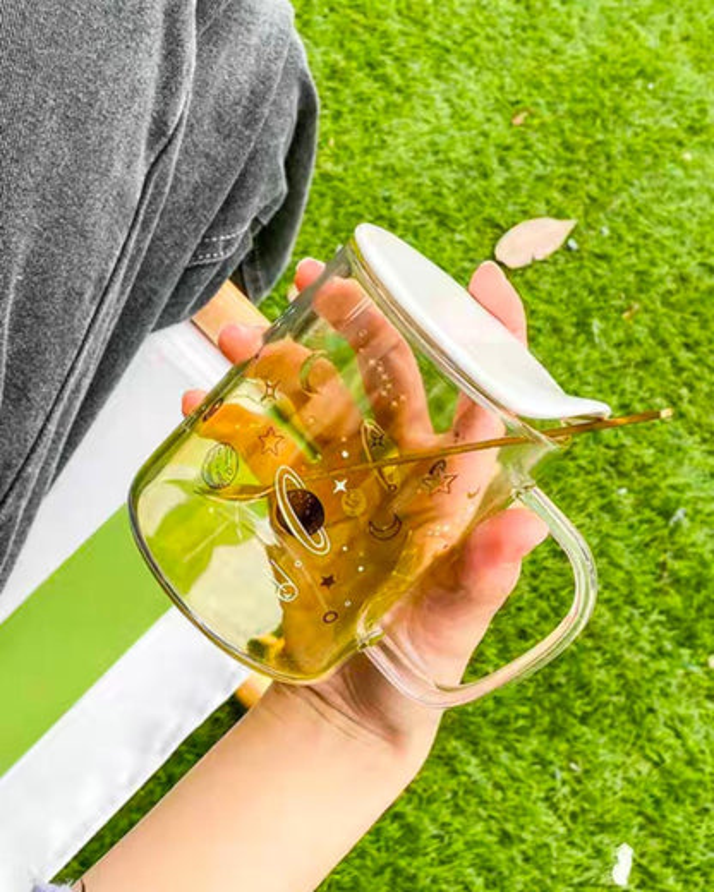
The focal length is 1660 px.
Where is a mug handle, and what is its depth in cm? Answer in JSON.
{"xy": [527, 659], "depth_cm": 44.6}
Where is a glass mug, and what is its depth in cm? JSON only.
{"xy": [356, 474], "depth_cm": 40.1}
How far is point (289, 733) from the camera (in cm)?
51.5
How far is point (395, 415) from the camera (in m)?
0.399
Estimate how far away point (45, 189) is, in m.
0.476
